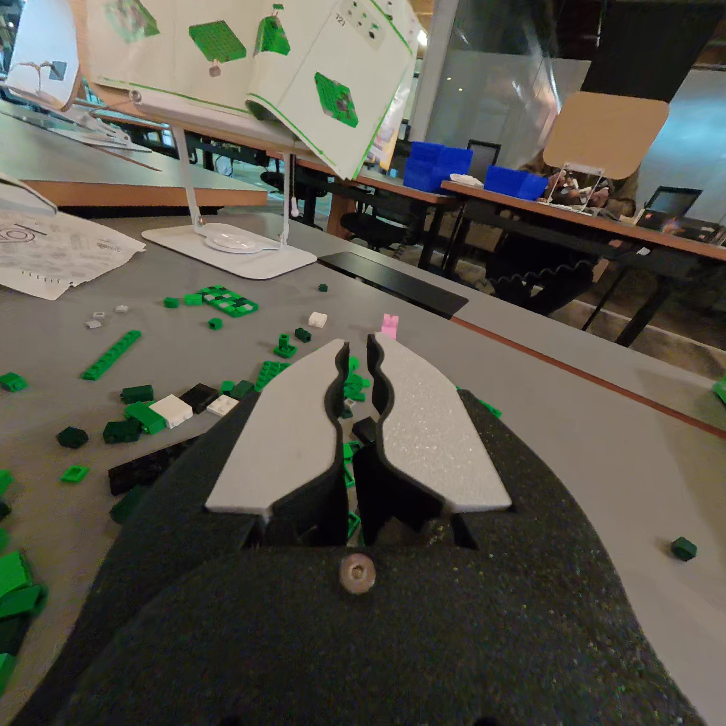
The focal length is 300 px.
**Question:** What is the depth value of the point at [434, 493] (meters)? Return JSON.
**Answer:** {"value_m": 0.066}

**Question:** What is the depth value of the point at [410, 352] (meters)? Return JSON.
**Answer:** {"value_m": 0.113}

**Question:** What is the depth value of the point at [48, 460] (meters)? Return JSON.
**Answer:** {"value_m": 0.164}

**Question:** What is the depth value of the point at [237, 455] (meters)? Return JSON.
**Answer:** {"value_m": 0.074}

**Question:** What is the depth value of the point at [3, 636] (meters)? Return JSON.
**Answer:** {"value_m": 0.105}

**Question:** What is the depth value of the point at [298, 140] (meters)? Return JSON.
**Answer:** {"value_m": 0.379}

